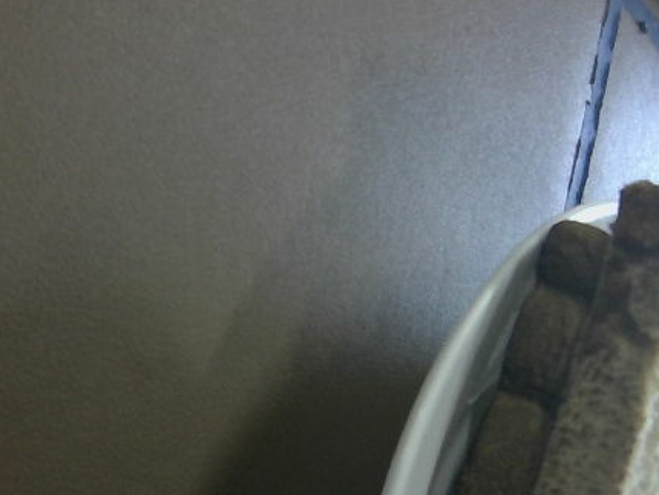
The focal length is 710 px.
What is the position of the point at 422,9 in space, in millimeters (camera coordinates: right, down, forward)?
(23, -59, 179)

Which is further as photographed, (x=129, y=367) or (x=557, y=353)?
(x=557, y=353)

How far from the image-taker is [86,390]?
0.122 metres

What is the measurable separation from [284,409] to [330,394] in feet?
0.044

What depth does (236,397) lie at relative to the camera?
0.143 m

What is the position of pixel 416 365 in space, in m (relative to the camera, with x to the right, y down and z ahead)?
(0.022, 0.030, 0.179)

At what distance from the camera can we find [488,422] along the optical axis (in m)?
0.150

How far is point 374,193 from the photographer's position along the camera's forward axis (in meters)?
0.168

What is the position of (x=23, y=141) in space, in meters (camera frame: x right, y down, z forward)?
(-0.049, -0.017, 0.115)

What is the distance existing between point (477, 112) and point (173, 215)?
9.7 cm

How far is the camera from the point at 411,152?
0.581 ft

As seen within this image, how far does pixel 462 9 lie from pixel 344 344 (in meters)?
0.093

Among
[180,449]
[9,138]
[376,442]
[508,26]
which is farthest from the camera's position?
[508,26]

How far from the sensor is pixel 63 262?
4.70 inches

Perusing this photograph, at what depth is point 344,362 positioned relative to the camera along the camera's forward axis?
16.3 cm

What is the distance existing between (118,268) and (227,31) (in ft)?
0.168

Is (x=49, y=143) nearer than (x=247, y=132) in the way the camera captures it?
Yes

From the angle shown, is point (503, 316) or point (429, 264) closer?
point (503, 316)

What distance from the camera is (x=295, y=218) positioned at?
15.2 cm

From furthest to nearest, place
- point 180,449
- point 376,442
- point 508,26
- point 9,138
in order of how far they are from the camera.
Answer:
1. point 508,26
2. point 376,442
3. point 180,449
4. point 9,138

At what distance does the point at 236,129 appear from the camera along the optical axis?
5.59 inches

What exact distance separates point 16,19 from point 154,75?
2.4cm

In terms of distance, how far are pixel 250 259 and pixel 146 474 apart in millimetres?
46
